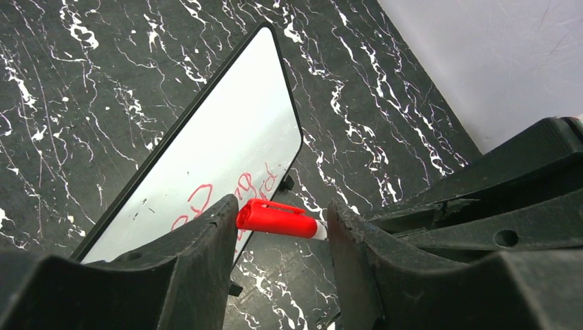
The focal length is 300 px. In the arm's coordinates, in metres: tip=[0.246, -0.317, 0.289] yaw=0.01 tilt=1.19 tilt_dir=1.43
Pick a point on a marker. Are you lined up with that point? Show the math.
Marker: at (268, 216)
Going straight down, the gripper lands at: (281, 203)
Offset right in the image ≈ -0.009 m
Offset up in the image ≈ -0.009 m
Image right, in the arm's axes = (cos(yaw), sin(yaw)) = (cos(0.01), sin(0.01)) = (1.000, 0.010)
Image up, in the arm's axes = (-sin(yaw), cos(yaw)) = (-0.010, 1.000)
Move = offset right × image right + offset up × image up = -0.009 × (1.000, 0.010) + (-0.009) × (-0.010, 1.000) = (-0.009, -0.009) m
New position = tip + move = (0.246, -0.317) + (-0.009, -0.009) = (0.237, -0.326) m
Length of the move = √((-0.009)² + (-0.009)²) = 0.013 m
Lined up (within 0.02 m)? 0.013 < 0.02, so yes
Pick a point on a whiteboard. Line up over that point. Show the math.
Whiteboard: at (227, 154)
Going straight down, the gripper lands at: (281, 203)
Offset right in the image ≈ -0.008 m
Offset up in the image ≈ 0.067 m
Image right, in the arm's axes = (cos(yaw), sin(yaw)) = (cos(0.01), sin(0.01)) = (1.000, 0.010)
Image up, in the arm's axes = (-sin(yaw), cos(yaw)) = (-0.010, 1.000)
Move = offset right × image right + offset up × image up = -0.008 × (1.000, 0.010) + 0.067 × (-0.010, 1.000) = (-0.009, 0.067) m
New position = tip + move = (0.246, -0.317) + (-0.009, 0.067) = (0.237, -0.250) m
Length of the move = √((-0.009)² + 0.067²) = 0.068 m
Lined up before moving (within 0.02 m)? 0.068 ≥ 0.02, so no
